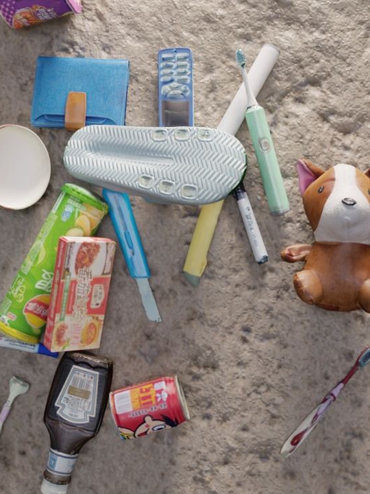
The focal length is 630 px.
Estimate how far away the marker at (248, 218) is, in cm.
85.3
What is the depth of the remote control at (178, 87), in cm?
86.7
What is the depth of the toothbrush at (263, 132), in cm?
83.5
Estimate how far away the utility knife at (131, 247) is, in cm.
86.7
